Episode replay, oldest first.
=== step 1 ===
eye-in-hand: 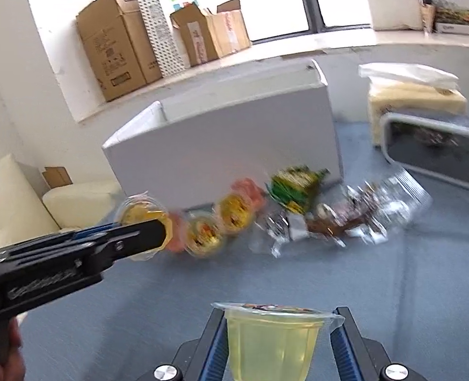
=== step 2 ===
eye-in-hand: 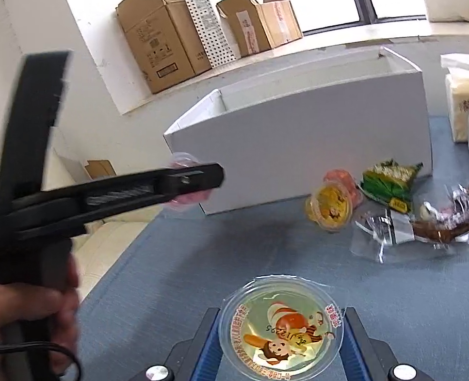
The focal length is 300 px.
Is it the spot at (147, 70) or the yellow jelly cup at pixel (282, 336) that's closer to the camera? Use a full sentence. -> Of the spot at (147, 70) and the yellow jelly cup at pixel (282, 336), the camera is closer to the yellow jelly cup at pixel (282, 336).
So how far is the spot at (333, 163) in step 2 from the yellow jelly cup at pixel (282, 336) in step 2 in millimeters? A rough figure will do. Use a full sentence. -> The distance separating the spot at (333, 163) in step 2 and the yellow jelly cup at pixel (282, 336) in step 2 is roughly 239 millimetres.
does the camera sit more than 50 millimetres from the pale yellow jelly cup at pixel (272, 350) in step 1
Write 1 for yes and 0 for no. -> 1
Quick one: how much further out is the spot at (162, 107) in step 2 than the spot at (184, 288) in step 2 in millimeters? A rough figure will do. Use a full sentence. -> Seen from the camera, the spot at (162, 107) in step 2 lies further off than the spot at (184, 288) in step 2 by about 560 millimetres.
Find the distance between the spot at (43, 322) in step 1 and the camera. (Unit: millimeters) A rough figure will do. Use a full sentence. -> The spot at (43, 322) in step 1 is at a depth of 301 millimetres.
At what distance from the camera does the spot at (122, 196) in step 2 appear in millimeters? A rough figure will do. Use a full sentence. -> The camera is separated from the spot at (122, 196) in step 2 by 136 millimetres.
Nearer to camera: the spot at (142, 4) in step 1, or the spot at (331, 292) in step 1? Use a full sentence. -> Of the spot at (142, 4) in step 1 and the spot at (331, 292) in step 1, the shallower in depth is the spot at (331, 292) in step 1.
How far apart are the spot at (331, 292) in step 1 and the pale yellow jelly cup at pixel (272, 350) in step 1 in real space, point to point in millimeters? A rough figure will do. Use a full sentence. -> The real-world distance between the spot at (331, 292) in step 1 and the pale yellow jelly cup at pixel (272, 350) in step 1 is approximately 139 millimetres.
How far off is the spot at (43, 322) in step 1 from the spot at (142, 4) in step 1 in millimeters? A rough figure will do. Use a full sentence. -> The actual distance between the spot at (142, 4) in step 1 and the spot at (43, 322) in step 1 is close to 980 millimetres.
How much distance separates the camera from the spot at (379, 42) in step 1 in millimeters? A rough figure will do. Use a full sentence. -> The camera depth at the spot at (379, 42) in step 1 is 472 millimetres.
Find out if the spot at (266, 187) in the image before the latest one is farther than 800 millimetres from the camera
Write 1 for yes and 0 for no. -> 0
